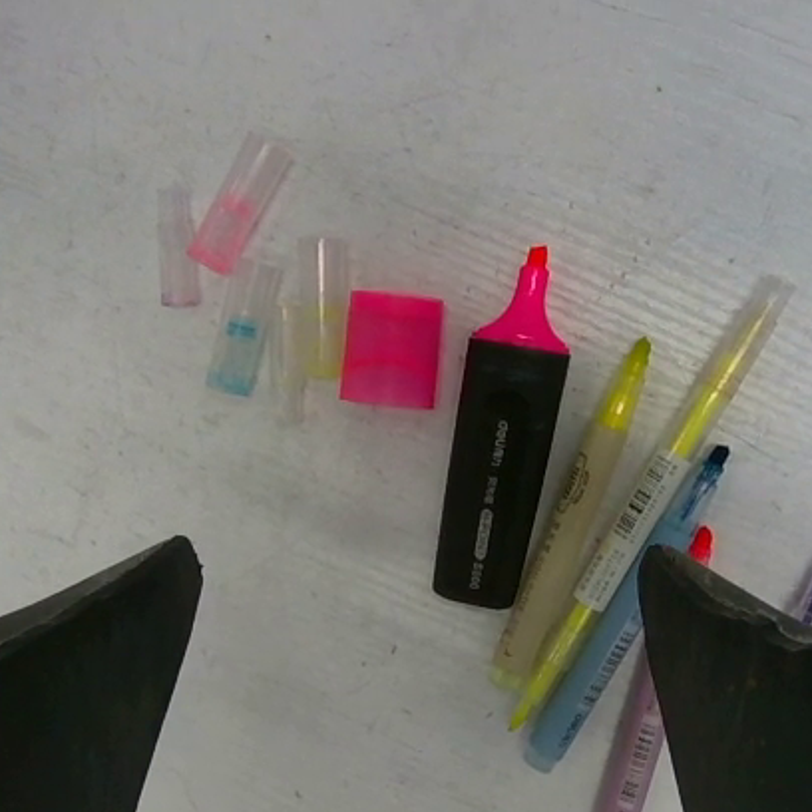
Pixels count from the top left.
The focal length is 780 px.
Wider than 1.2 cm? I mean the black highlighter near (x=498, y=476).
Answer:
yes
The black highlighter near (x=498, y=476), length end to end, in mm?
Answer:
Roughly 99 mm.
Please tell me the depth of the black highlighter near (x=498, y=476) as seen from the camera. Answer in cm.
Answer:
Somewhere near 21.1 cm.
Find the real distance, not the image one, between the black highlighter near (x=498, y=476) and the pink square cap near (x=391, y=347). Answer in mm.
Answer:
Straight line: 45 mm.
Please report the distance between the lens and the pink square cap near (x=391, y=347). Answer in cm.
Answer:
About 21.1 cm.
